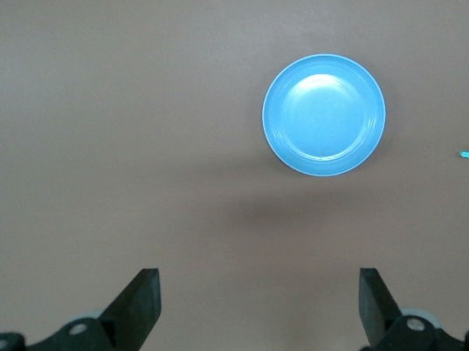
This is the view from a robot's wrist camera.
Edge to edge, the blue plate spans 198 millimetres.
